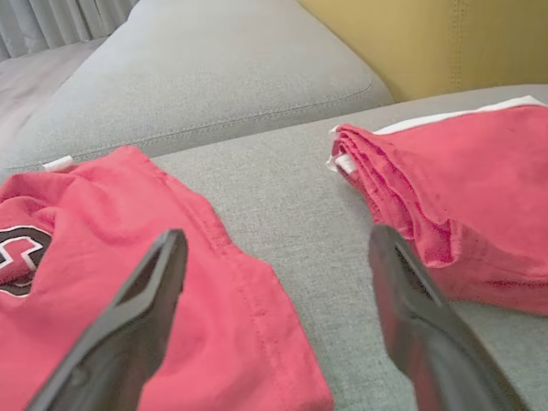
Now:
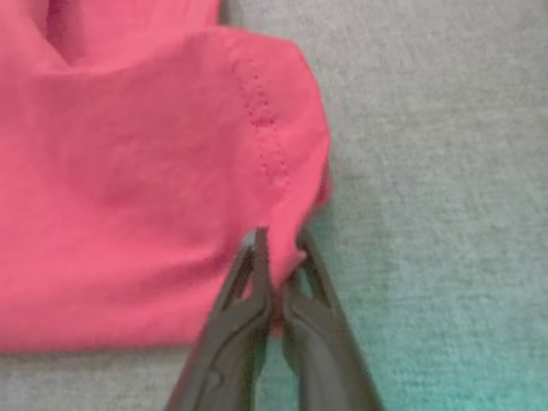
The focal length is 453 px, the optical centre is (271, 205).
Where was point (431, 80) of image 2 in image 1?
[268, 233]
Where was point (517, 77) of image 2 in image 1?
[312, 226]
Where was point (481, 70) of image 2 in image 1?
[294, 225]
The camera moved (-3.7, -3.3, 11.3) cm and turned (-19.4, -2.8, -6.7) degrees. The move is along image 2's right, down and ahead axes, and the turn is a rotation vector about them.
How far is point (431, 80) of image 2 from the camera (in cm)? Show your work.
Match in image 1: (268, 233)
Lens distortion: small
Without the rotation = (268, 233) rotated by (19.4, 2.8, 6.7) degrees = (297, 77)
Parallax in x = 297 - 431 = -134 px
Pixels from centre = 297 - 271 = 26 px
Depth = (focal length * move right - pixels from centre * move ahead) / parallax = (453 * (-3.7) - 26 * 11.3) / (-134) = (-1676.1 - 293.8) / (-134) = -1969.9 / (-134) = 14.7 cm
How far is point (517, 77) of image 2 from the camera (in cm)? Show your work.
Match in image 1: (312, 226)
Lens distortion: small
Without the rotation = (312, 226) rotated by (19.4, 2.8, 6.7) degrees = (343, 75)
Parallax in x = 343 - 517 = -174 px
Pixels from centre = 343 - 271 = 72 px
Depth = (focal length * move right - pixels from centre * move ahead) / parallax = (453 * (-3.7) - 72 * 11.3) / (-174) = (-1676.1 - 813.6) / (-174) = -2489.7 / (-174) = 14.3 cm
